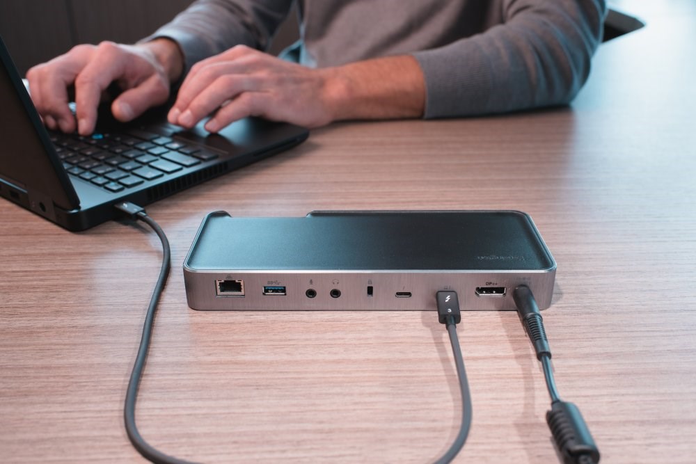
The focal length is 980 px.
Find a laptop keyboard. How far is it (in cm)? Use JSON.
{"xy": [124, 157], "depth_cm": 84.1}
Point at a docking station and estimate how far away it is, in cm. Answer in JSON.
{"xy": [367, 261], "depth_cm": 64.5}
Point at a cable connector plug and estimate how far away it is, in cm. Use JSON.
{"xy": [532, 320], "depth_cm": 62.2}
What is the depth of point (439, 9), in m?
1.206
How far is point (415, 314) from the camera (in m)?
0.647
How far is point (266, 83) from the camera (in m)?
0.949
